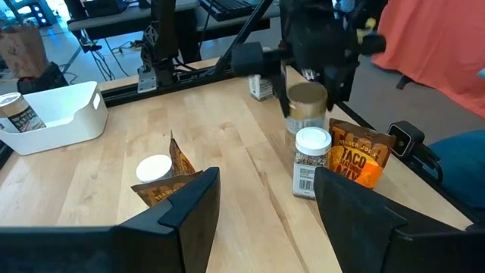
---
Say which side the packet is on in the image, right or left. right
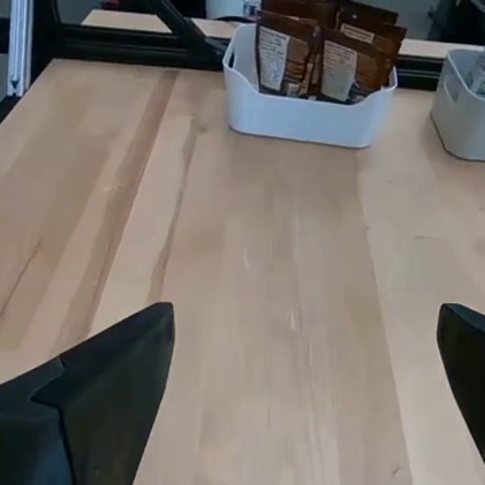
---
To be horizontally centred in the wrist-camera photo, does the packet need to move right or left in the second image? left
